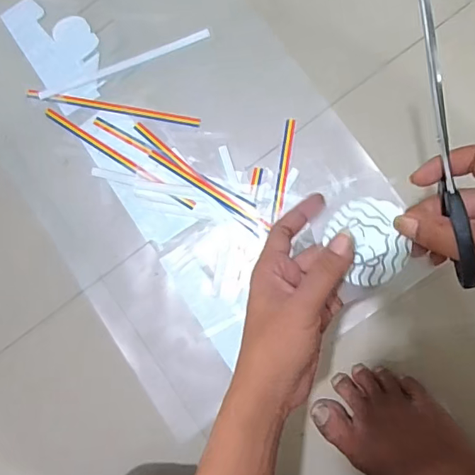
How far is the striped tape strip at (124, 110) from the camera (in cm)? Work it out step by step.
Edges: (27, 92), (200, 123)
Physical size ~ 21.3 cm
Apparent size = sqrt((200 - 27)**2 + (123 - 92)**2) = 176 px
Focal length ~ 470 px
Depth = focal length * physical size / apparent size = 470 * 21.3 / 176 = 56.9 cm
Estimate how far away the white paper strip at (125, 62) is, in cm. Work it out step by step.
Edges: (39, 97), (210, 32)
Physical size ~ 22.2 cm
Apparent size = sqrt((210 - 39)**2 + (97 - 32)**2) = 183 px
Depth = focal length * physical size / apparent size = 470 * 22.2 / 183 = 57.0 cm
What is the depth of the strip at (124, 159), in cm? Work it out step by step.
Edges: (46, 111), (193, 207)
Physical size ~ 21.0 cm
Apparent size = sqrt((193 - 46)**2 + (207 - 111)**2) = 176 px
Depth = focal length * physical size / apparent size = 470 * 21.0 / 176 = 56.1 cm
